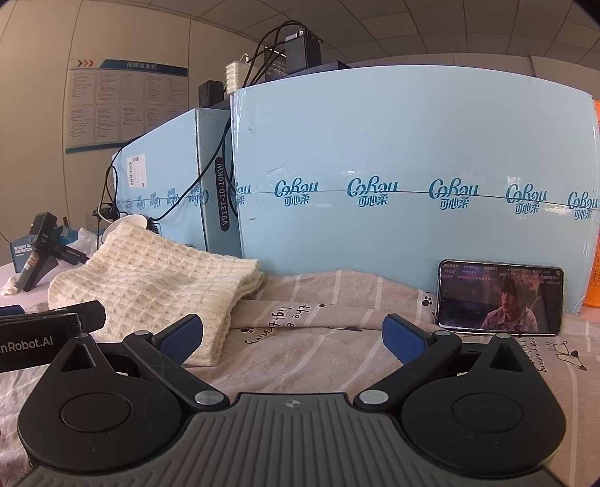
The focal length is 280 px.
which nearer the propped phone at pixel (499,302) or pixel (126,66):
The propped phone at pixel (499,302).
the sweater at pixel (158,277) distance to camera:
28.7 cm.
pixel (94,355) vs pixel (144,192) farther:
Pixel (144,192).
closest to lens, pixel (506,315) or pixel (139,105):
Pixel (506,315).
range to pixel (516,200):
21.2 cm.
